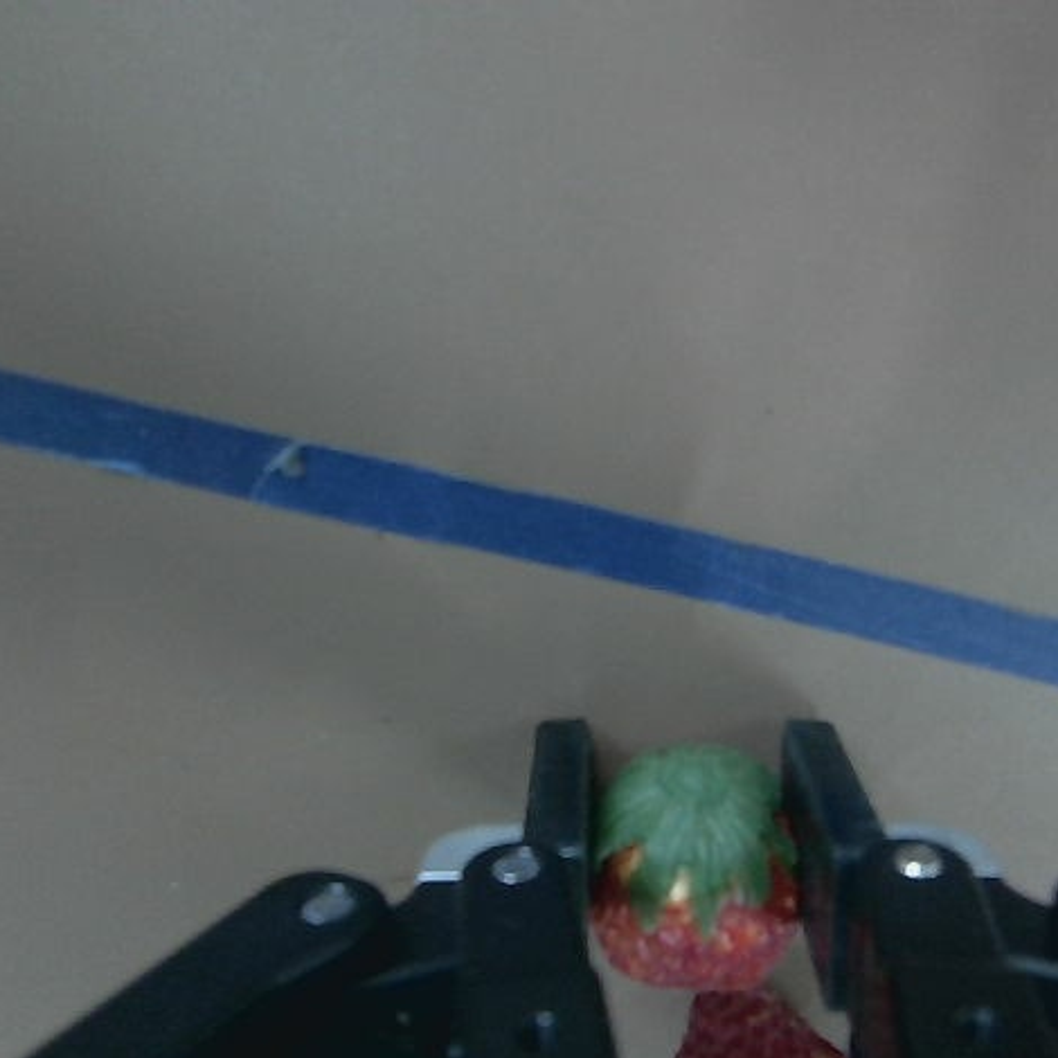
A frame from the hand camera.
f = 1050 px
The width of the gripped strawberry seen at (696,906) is 2.5 centimetres.
